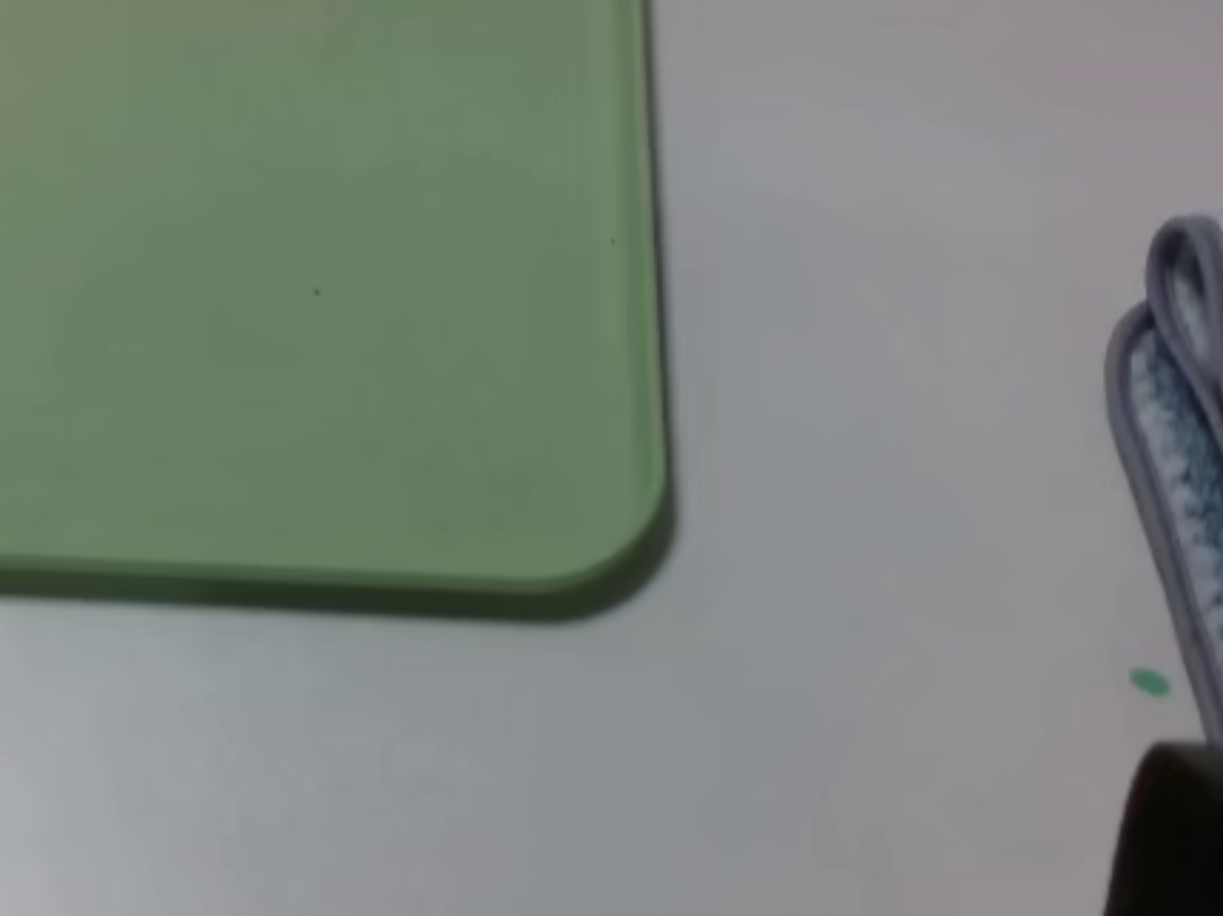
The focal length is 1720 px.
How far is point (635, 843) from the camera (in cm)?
36.9
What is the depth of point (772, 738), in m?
0.38
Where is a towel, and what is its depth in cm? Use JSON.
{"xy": [1187, 359], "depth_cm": 41.9}
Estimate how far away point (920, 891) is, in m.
0.36
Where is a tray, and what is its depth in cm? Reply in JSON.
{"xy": [132, 203], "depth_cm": 45.8}
